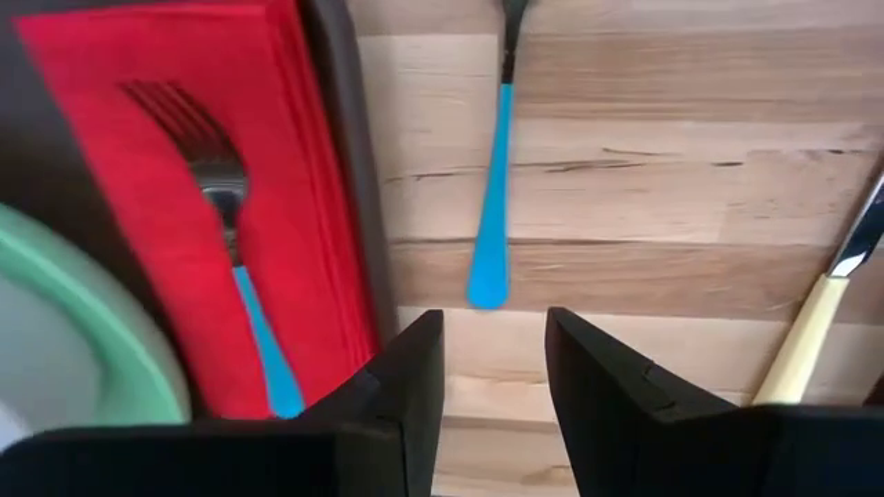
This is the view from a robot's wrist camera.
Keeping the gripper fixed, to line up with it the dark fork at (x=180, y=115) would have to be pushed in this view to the right.
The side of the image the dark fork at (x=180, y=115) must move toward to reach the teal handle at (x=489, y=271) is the right.
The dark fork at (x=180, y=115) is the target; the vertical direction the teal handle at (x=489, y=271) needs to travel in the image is up.
